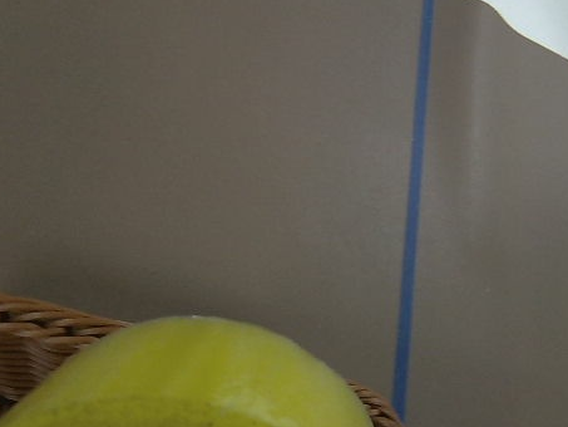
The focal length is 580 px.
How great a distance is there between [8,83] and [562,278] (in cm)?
39.6

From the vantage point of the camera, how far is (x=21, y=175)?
33.9 cm

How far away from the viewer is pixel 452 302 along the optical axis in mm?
388

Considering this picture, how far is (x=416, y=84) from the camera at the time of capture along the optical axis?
44.9 cm

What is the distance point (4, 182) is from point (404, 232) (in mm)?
248

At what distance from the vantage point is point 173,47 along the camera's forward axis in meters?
0.398

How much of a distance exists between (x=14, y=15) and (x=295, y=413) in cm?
35.0

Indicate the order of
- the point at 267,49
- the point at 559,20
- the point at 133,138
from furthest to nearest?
the point at 559,20
the point at 267,49
the point at 133,138

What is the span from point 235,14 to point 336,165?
0.130m

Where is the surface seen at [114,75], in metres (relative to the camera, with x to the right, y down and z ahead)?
(-0.106, -0.086, 0.377)

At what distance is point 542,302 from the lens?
0.410 m

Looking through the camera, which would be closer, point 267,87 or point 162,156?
point 162,156

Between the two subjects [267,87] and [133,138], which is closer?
[133,138]

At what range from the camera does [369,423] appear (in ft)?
0.451

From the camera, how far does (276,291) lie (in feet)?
1.167

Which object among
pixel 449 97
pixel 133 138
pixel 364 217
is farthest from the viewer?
pixel 449 97

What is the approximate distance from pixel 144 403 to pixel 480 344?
1.068ft

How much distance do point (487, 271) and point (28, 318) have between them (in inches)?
11.62

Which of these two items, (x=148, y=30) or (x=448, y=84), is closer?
(x=148, y=30)

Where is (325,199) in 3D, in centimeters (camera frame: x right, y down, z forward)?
(2.8, -1.0, 38.9)

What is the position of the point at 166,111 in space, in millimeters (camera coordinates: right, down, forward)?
(-75, -65, 379)

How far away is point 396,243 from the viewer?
39.2cm

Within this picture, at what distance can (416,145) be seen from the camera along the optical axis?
42.8cm
